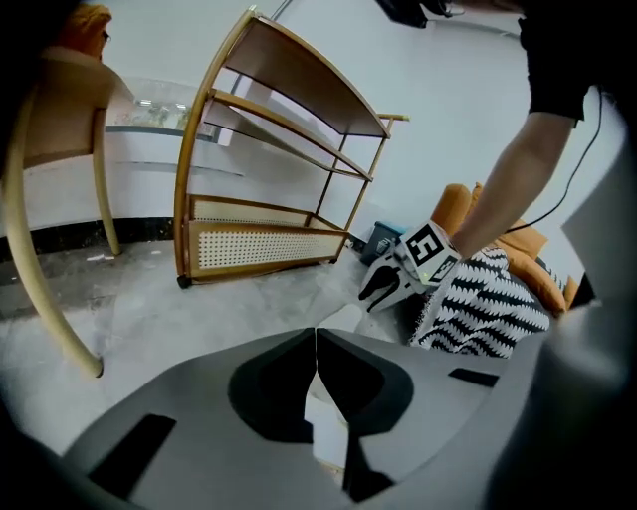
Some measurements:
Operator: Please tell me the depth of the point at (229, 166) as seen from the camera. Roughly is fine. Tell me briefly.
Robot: Close to 47 centimeters.
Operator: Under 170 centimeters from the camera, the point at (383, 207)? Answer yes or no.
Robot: yes
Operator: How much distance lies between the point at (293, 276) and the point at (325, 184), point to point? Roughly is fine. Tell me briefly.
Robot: My estimate is 55 centimeters.
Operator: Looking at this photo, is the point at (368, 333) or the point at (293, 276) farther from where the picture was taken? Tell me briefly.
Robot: The more distant is the point at (293, 276).
